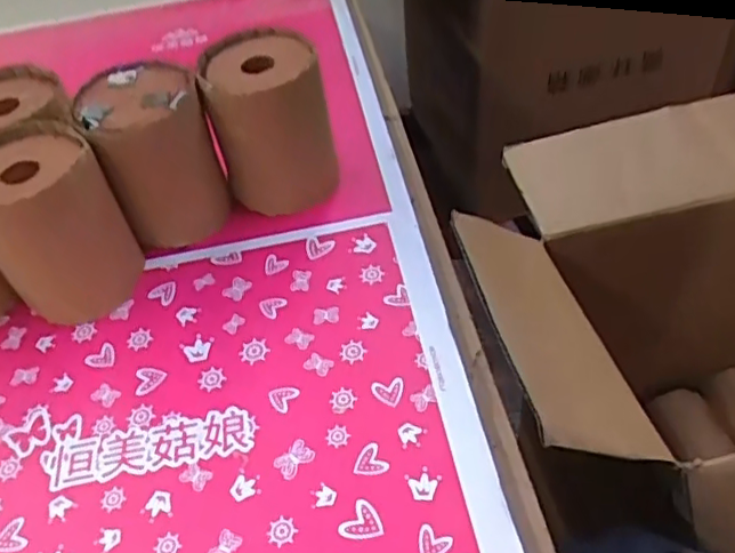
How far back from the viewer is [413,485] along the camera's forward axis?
36.8cm

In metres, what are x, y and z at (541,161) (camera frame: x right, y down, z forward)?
(0.179, -0.118, 0.708)

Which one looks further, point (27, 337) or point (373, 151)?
point (373, 151)

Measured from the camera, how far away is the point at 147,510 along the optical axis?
0.376 m

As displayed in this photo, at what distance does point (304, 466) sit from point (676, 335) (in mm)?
533

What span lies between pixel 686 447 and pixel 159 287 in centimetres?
76.5

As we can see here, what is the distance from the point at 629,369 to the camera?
800 mm

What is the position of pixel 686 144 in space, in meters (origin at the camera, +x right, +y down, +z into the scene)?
(0.353, -0.146, 0.763)

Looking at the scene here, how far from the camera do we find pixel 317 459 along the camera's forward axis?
386mm

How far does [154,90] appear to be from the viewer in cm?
46.1

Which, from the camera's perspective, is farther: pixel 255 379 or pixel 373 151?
pixel 373 151

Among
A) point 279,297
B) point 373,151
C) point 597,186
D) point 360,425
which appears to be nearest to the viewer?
point 360,425

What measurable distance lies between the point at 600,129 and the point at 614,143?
37mm

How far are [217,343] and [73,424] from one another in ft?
0.319

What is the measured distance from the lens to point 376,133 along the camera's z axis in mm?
588

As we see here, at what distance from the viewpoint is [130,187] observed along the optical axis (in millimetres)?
461

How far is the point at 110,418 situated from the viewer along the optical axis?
41.7 cm

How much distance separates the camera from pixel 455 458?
0.377 metres

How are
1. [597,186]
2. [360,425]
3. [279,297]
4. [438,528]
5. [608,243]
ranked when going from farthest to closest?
[597,186]
[608,243]
[279,297]
[360,425]
[438,528]

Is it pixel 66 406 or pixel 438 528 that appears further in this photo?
pixel 66 406

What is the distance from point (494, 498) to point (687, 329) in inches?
19.62

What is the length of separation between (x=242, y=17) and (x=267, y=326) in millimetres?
536

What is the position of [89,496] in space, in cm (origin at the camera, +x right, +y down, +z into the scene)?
(-15.5, 12.3, 38.5)
